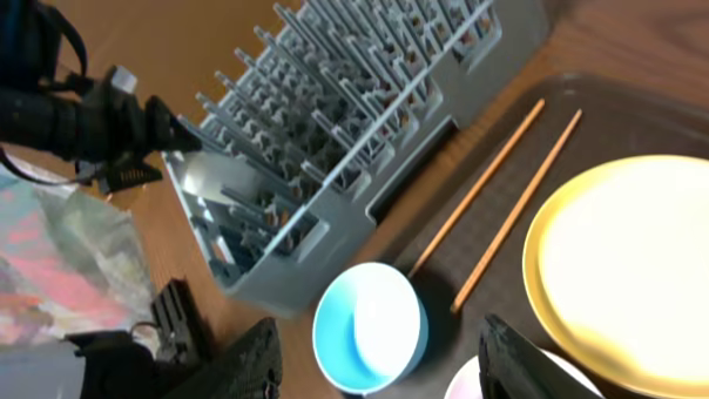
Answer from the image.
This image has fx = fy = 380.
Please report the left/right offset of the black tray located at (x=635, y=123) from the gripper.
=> Best guess: 243 mm right.
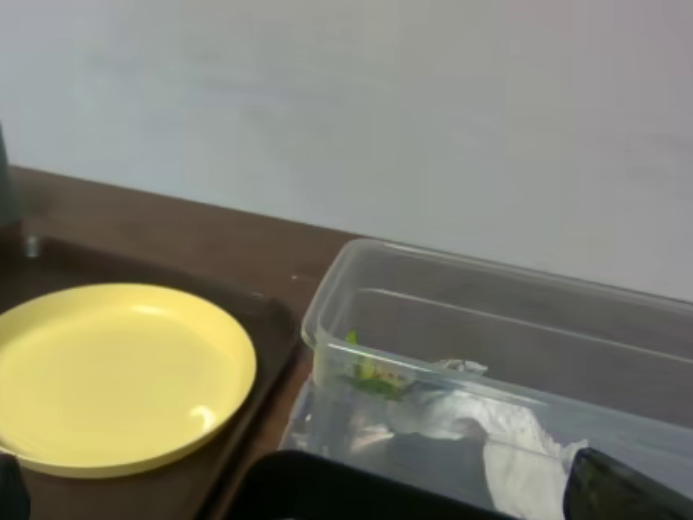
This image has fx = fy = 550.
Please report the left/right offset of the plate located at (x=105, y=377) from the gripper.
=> Best guess: 121 mm left.
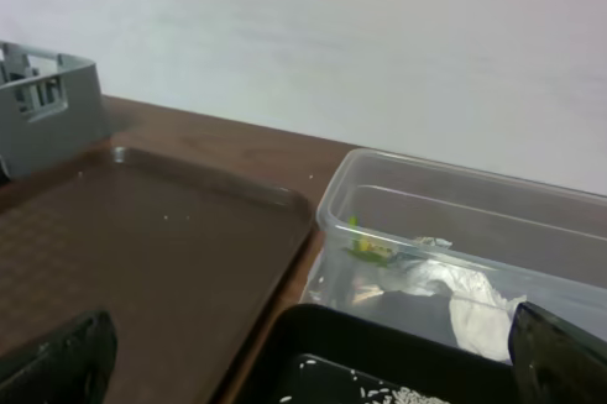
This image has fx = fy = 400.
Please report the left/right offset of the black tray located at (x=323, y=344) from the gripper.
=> Best guess: 12 mm right.
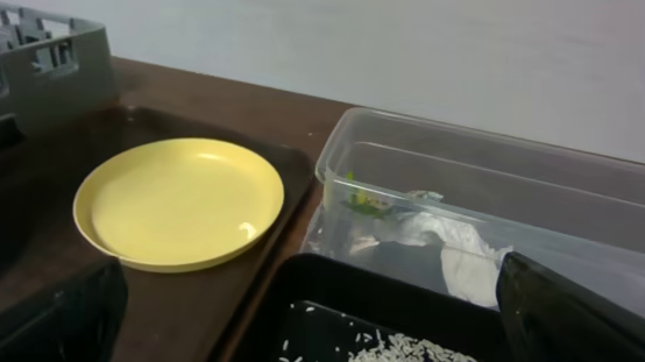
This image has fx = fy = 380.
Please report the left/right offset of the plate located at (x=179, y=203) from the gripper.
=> Best guess: 121 mm left.
